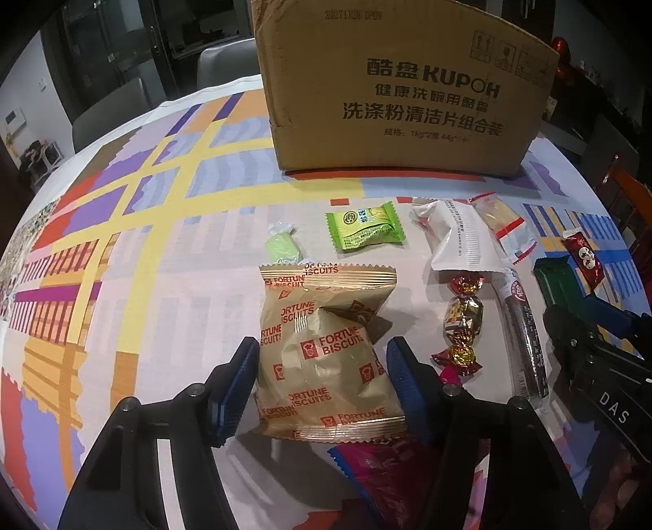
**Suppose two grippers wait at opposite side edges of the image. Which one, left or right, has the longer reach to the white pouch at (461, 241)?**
left

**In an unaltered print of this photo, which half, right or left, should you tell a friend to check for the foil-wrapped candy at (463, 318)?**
right

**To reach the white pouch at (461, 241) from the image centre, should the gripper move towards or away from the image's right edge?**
towards

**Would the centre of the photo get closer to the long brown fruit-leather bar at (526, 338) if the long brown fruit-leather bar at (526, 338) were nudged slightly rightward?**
no

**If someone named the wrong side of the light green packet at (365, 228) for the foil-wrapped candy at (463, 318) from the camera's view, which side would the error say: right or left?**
left

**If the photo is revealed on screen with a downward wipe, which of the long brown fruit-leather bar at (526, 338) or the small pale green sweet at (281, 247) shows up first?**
the small pale green sweet

